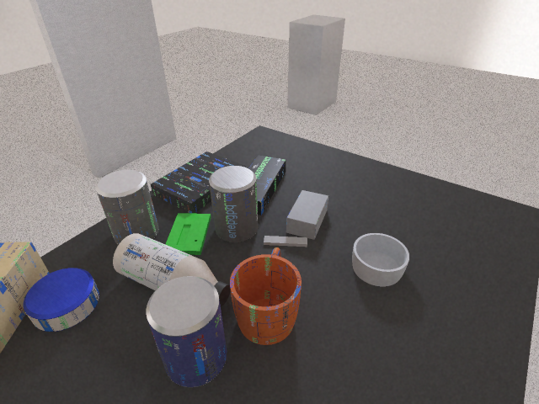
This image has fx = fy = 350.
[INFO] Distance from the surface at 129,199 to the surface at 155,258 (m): 0.108
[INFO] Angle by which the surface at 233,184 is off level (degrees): 1
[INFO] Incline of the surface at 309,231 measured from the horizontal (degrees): 90
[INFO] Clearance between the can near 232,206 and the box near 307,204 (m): 0.049
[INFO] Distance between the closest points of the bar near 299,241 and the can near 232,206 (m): 0.016
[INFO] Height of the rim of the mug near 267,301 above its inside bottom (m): 0.077
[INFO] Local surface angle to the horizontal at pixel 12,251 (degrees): 0
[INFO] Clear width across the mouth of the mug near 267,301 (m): 0.076
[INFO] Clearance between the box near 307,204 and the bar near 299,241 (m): 0.004
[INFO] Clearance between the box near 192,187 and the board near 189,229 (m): 0.006
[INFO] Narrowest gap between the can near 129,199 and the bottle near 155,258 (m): 0.024
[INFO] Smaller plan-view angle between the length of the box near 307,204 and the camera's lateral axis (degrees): 68
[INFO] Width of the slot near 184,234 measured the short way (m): 0.013
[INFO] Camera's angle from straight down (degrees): 53
